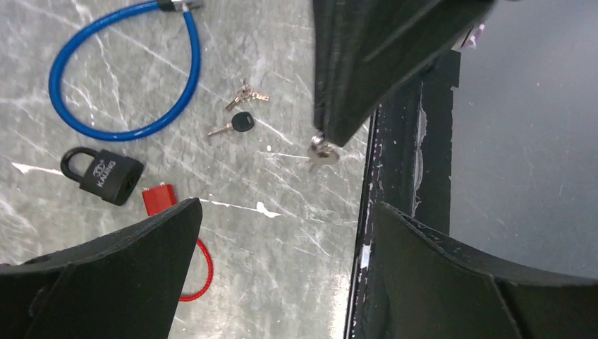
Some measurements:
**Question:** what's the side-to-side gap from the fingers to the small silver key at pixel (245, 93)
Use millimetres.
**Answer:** 69 millimetres left

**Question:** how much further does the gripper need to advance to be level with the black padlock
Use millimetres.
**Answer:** ~128 millimetres

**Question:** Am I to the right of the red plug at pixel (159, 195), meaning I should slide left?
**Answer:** yes

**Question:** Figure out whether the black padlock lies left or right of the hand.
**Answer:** left

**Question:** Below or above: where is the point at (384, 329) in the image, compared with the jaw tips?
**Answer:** below

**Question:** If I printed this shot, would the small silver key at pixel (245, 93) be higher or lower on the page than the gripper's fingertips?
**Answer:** higher

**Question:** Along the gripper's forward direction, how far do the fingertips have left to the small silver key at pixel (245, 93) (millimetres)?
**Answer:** ~268 millimetres

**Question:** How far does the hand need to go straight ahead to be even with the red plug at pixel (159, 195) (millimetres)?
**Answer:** ~121 millimetres

